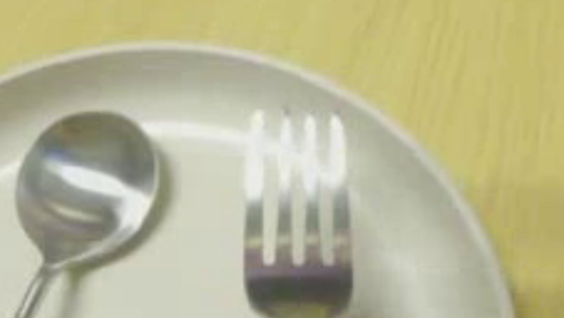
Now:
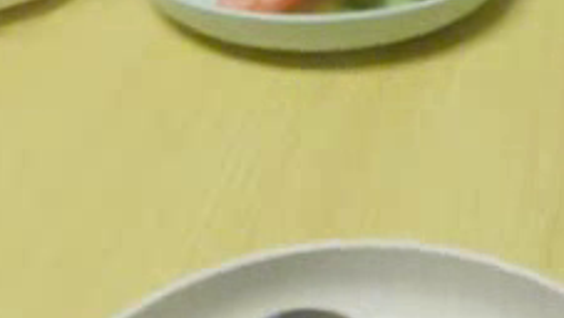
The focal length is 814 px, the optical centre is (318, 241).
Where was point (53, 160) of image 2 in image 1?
out of view
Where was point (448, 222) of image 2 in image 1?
[257, 29]
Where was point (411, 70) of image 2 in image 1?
out of view
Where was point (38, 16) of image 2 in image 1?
out of view
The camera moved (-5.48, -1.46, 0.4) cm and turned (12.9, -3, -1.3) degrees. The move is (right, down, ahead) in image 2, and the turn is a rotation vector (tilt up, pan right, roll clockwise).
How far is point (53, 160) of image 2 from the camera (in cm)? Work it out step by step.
In image 1: out of view, so can't triangulate
Depth: about 33.8 cm
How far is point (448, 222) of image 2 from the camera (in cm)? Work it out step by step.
In image 1: (257, 29)
Lens distortion: too large to triangulate
Depth: about 30.5 cm
